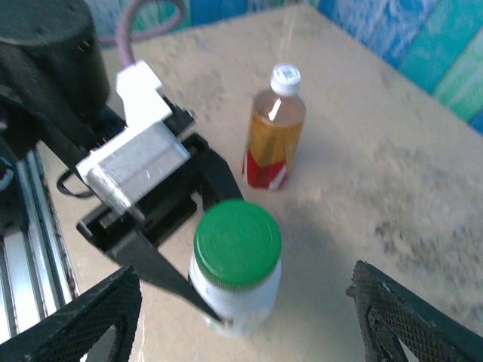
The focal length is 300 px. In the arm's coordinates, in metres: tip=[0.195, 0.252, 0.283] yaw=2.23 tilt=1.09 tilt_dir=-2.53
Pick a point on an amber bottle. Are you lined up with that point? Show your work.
Amber bottle: at (273, 144)
Going straight down, the gripper lands at: (233, 327)
Offset right in the image ≈ 0.049 m
Offset up in the image ≈ 0.213 m
Image right, in the arm's axes = (cos(yaw), sin(yaw)) = (cos(2.23), sin(2.23)) = (-0.612, 0.790)
Image up, in the arm's axes = (-sin(yaw), cos(yaw)) = (-0.790, -0.612)
Move = offset right × image right + offset up × image up = 0.049 × (-0.612, 0.790) + 0.213 × (-0.790, -0.612) = (-0.198, -0.092) m
Target = tip + move = (0.195, 0.252) + (-0.198, -0.092) = (-0.003, 0.160) m
Distance to move = √((-0.198)² + (-0.092)²) = 0.218 m
Lined up (within 0.02 m)? 0.218 ≥ 0.02, so no
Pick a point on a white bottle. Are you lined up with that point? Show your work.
White bottle: at (232, 305)
Going straight down, the gripper lands at: (233, 327)
Offset right in the image ≈ -0.002 m
Offset up in the image ≈ 0.006 m
Image right, in the arm's axes = (cos(yaw), sin(yaw)) = (cos(2.23), sin(2.23)) = (-0.612, 0.790)
Image up, in the arm's axes = (-sin(yaw), cos(yaw)) = (-0.790, -0.612)
Move = offset right × image right + offset up × image up = -0.002 × (-0.612, 0.790) + 0.006 × (-0.790, -0.612) = (-0.004, -0.005) m
Target = tip + move = (0.195, 0.252) + (-0.004, -0.005) = (0.191, 0.247) m
Distance to move = √((-0.004)² + (-0.005)²) = 0.006 m
Lined up (within 0.02 m)? 0.006 < 0.02, so yes
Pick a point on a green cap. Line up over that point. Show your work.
Green cap: at (238, 241)
Going straight down, the gripper lands at: (233, 327)
Offset right in the image ≈ -0.002 m
Offset up in the image ≈ 0.023 m
Image right, in the arm's axes = (cos(yaw), sin(yaw)) = (cos(2.23), sin(2.23)) = (-0.612, 0.790)
Image up, in the arm's axes = (-sin(yaw), cos(yaw)) = (-0.790, -0.612)
Move = offset right × image right + offset up × image up = -0.002 × (-0.612, 0.790) + 0.023 × (-0.790, -0.612) = (-0.017, -0.016) m
Target = tip + move = (0.195, 0.252) + (-0.017, -0.016) = (0.178, 0.236) m
Distance to move = √((-0.017)² + (-0.016)²) = 0.023 m
Already lined up (within 0.02 m)? 0.023 ≥ 0.02, so no
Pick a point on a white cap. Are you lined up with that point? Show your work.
White cap: at (286, 75)
Going straight down, the gripper lands at: (233, 327)
Offset right in the image ≈ 0.052 m
Offset up in the image ≈ 0.242 m
Image right, in the arm's axes = (cos(yaw), sin(yaw)) = (cos(2.23), sin(2.23)) = (-0.612, 0.790)
Image up, in the arm's axes = (-sin(yaw), cos(yaw)) = (-0.790, -0.612)
Move = offset right × image right + offset up × image up = 0.052 × (-0.612, 0.790) + 0.242 × (-0.790, -0.612) = (-0.223, -0.107) m
Target = tip + move = (0.195, 0.252) + (-0.223, -0.107) = (-0.028, 0.145) m
Distance to move = √((-0.223)² + (-0.107)²) = 0.247 m
Lined up (within 0.02 m)? 0.247 ≥ 0.02, so no
